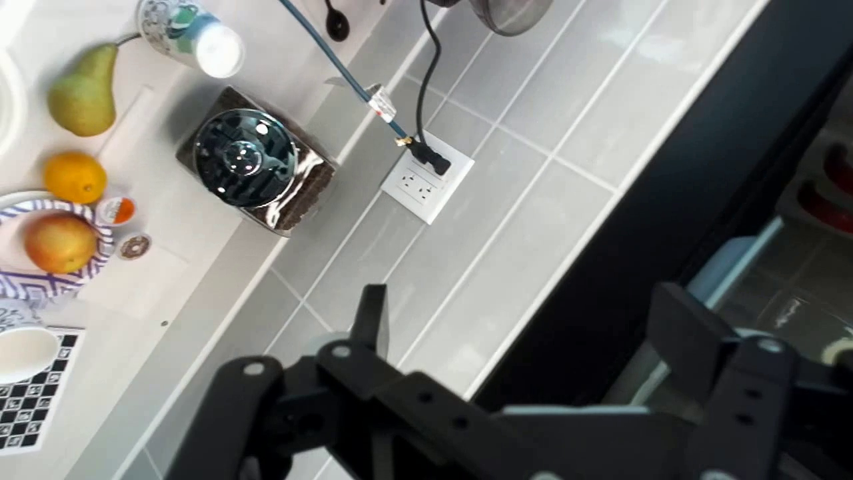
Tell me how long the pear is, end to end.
That's around 0.098 metres.
